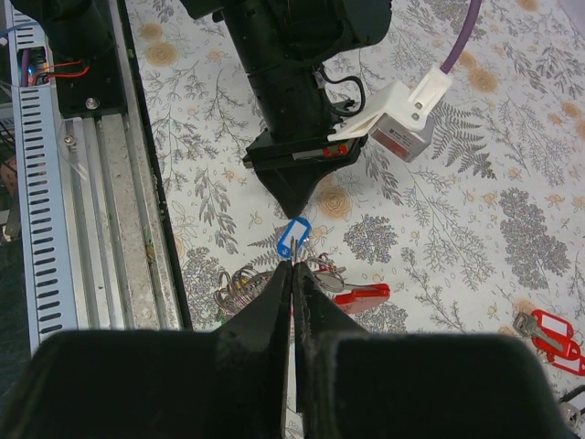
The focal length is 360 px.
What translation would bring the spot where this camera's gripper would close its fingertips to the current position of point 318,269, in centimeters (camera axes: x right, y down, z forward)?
(2.5, 3.0, 23.3)

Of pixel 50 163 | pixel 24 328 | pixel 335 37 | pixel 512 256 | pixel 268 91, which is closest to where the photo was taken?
pixel 335 37

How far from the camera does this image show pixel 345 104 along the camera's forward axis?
1.058 feet

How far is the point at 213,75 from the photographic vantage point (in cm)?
45.3

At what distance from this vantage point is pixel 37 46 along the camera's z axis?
431 millimetres

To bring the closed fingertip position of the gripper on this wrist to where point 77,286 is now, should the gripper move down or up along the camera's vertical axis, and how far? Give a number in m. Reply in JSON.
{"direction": "down", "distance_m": 0.042}

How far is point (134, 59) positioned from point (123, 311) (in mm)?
318

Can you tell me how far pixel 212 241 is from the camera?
1.238ft

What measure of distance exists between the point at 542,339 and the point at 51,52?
0.661m

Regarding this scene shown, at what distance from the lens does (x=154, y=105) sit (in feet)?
1.395

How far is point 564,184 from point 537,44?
25.4 cm

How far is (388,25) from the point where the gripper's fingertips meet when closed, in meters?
0.176

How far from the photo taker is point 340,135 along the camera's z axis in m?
0.277

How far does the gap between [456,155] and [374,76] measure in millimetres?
155

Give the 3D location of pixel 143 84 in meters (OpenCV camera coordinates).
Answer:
(-0.189, -0.172, 0.440)

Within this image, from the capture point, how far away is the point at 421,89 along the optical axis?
26.5cm

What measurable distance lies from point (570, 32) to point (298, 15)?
2.013 ft

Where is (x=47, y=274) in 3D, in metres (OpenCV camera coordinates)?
(-0.240, 0.050, 0.342)

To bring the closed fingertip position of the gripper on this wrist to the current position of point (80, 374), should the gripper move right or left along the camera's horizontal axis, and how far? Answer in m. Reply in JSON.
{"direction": "left", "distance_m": 0.019}

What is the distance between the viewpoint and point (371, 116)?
0.863ft

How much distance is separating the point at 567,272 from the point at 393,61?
1.163 feet

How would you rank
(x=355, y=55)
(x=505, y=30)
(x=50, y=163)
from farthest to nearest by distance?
(x=505, y=30) > (x=355, y=55) > (x=50, y=163)

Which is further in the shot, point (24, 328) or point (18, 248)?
point (18, 248)

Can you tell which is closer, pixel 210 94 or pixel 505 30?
pixel 210 94

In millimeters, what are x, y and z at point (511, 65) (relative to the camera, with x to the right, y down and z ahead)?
(330, -242, 541)

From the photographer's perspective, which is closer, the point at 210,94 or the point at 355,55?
the point at 210,94

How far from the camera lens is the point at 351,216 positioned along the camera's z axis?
1.349 ft
